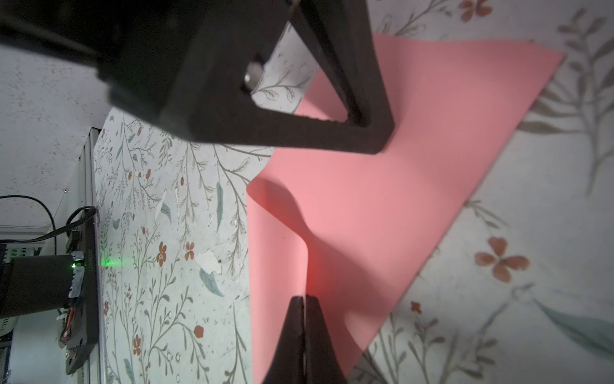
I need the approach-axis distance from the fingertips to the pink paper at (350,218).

2.1 cm

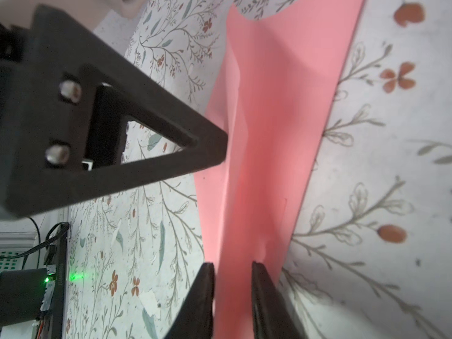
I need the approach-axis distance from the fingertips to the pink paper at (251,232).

1.2 cm

